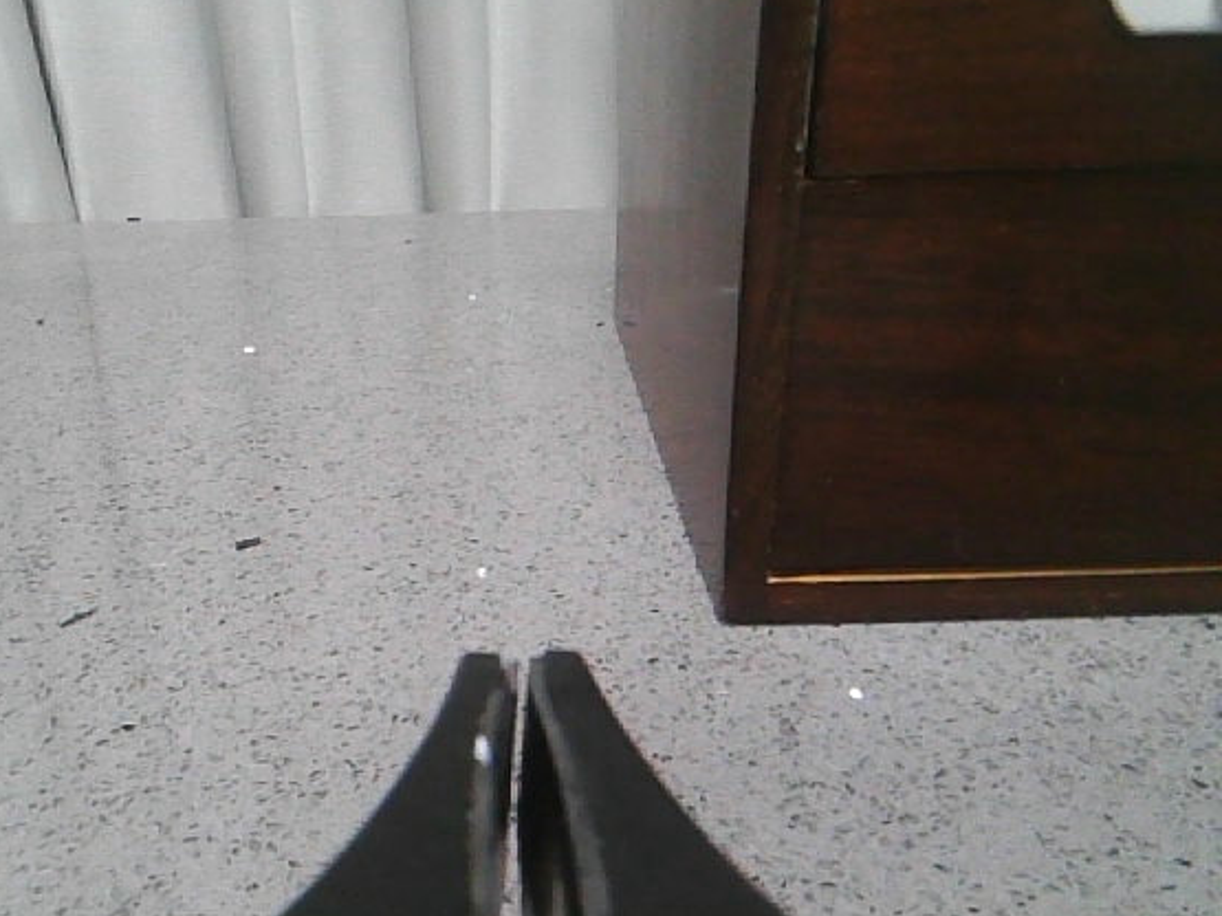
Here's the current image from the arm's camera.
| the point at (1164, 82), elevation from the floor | 13 cm |
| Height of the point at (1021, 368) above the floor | 7 cm |
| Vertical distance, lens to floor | 16 cm |
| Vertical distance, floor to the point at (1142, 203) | 11 cm |
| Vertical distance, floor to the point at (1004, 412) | 6 cm |
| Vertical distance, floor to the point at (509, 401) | 0 cm |
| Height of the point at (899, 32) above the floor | 14 cm |
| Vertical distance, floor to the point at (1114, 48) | 14 cm |
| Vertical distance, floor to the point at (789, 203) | 11 cm |
